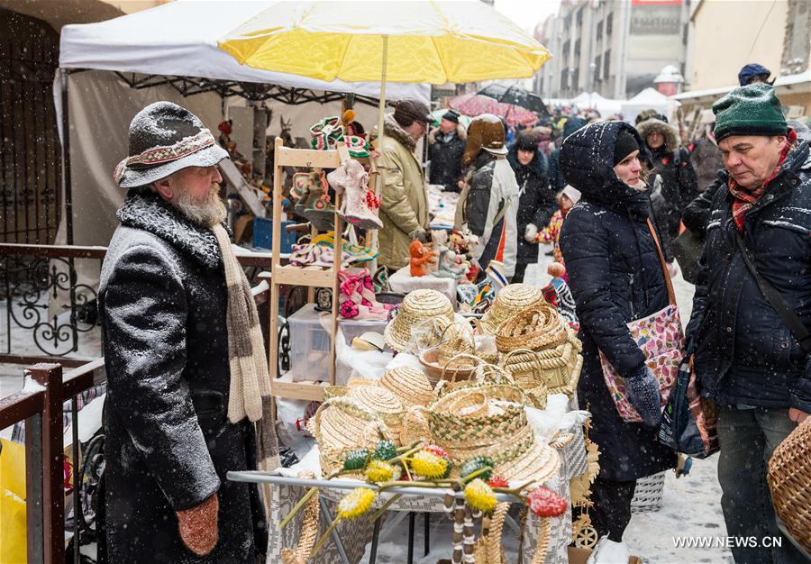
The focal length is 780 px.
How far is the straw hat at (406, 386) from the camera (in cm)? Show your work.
Edge pixels: (379, 384), (431, 384)
Real size ≈ 19.8 cm
Size in pixels = 431 - 379 = 52 px
Depth = focal length * real size / size in pixels = 780 * 19.8 / 52 = 297.0 cm
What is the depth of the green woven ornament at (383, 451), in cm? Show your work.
Edge pixels: (372, 454), (397, 454)
Real size ≈ 7.5 cm
Size in pixels = 397 - 372 = 25 px
Depth = focal length * real size / size in pixels = 780 * 7.5 / 25 = 234.0 cm
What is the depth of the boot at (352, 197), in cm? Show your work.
Edge pixels: (345, 159), (370, 229)
Real size ≈ 39.5 cm
Size in pixels = sqrt((370 - 345)^2 + (229 - 159)^2) = 74 px
Depth = focal length * real size / size in pixels = 780 * 39.5 / 74 = 416.4 cm
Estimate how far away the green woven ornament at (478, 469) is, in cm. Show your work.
Edge pixels: (459, 468), (493, 468)
Real size ≈ 9.6 cm
Size in pixels = 493 - 459 = 34 px
Depth = focal length * real size / size in pixels = 780 * 9.6 / 34 = 220.2 cm
